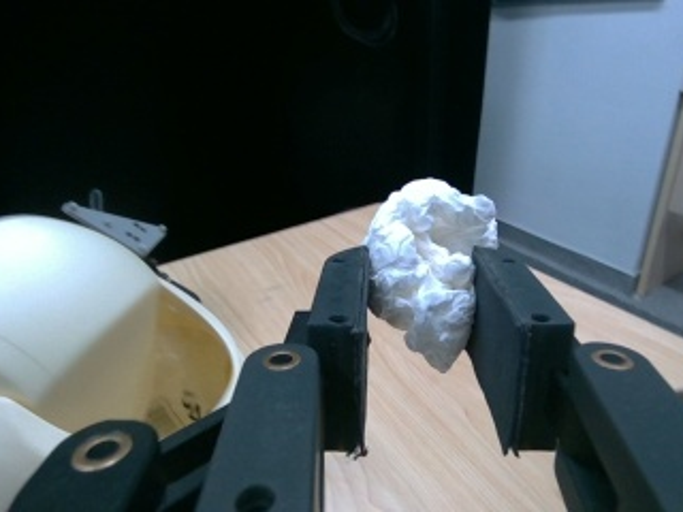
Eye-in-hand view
the crumpled white paper ball at [427, 263] depth (meters)	0.1
the point at [519, 133] depth (meters)	1.6
the point at [564, 24] depth (meters)	1.4
the point at [553, 257] depth (meters)	1.7
the point at [340, 92] depth (meters)	1.3
the point at [165, 180] depth (meters)	1.1
Distance (the crumpled white paper ball at [427, 263], the point at [519, 133]) (meters)	1.7
which nearer the point at [494, 103] vs the point at [216, 353]	point at [216, 353]
